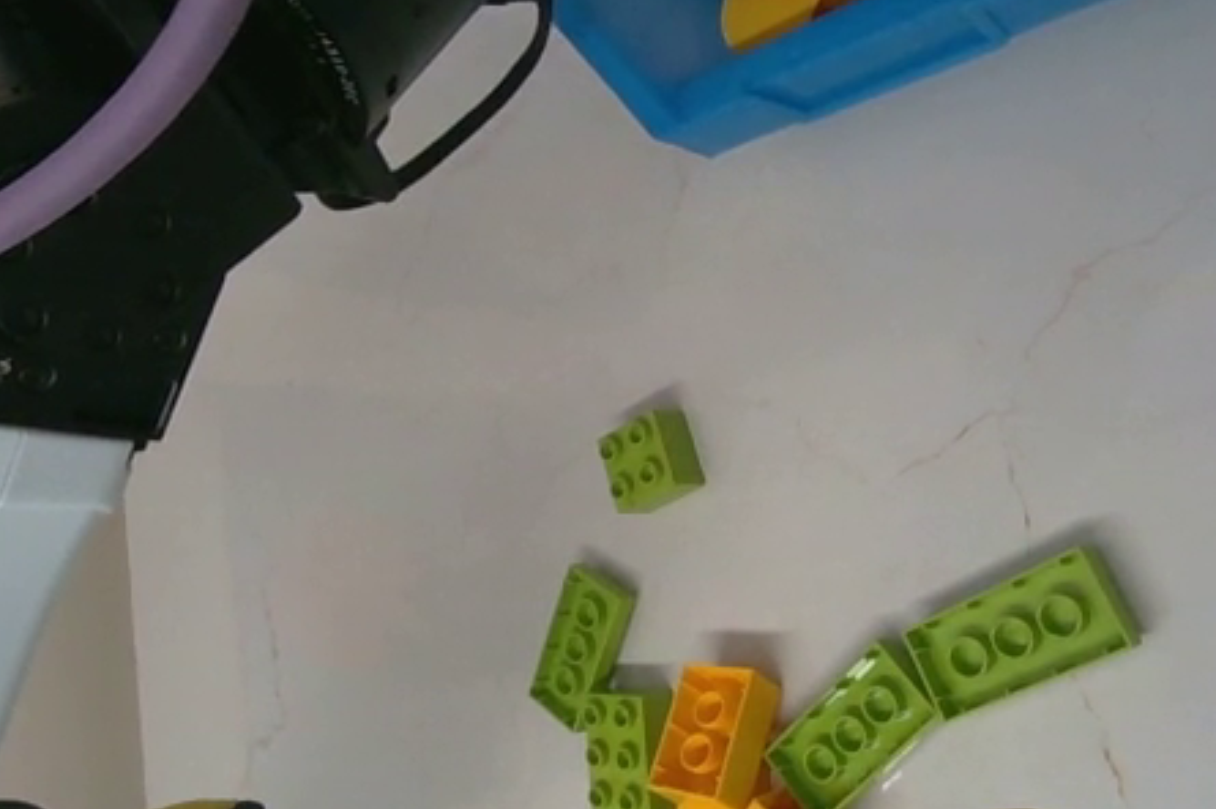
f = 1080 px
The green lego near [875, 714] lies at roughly 35.4 centimeters from the camera.
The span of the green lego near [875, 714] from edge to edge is 3.1 centimeters.
